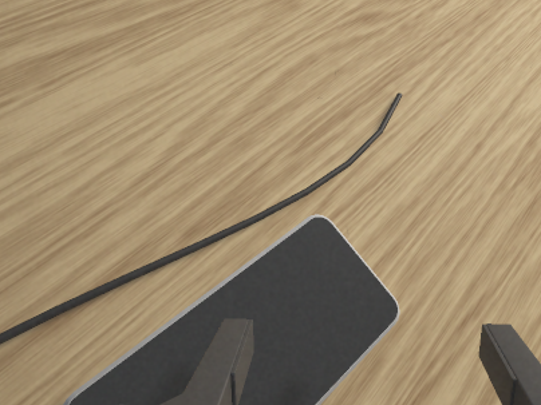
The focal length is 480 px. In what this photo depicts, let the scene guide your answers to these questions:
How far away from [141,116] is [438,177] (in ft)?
0.58

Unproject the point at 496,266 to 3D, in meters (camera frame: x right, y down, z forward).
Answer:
(0.136, 0.039, 0.278)

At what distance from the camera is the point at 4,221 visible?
0.21m

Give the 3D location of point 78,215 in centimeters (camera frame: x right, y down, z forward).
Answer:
(-8.3, 0.6, 22.4)

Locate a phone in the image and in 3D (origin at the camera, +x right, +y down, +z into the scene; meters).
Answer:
[292, 364], at (0.010, 0.071, 0.214)

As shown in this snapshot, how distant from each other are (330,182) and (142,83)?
0.11m

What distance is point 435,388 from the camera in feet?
0.78

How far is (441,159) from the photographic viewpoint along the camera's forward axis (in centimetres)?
30.0

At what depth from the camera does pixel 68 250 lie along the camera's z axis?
0.712 ft

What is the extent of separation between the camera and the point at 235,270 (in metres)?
0.23

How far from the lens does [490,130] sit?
324 millimetres

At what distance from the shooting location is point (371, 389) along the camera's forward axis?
228 mm

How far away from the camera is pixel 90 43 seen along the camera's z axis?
261mm
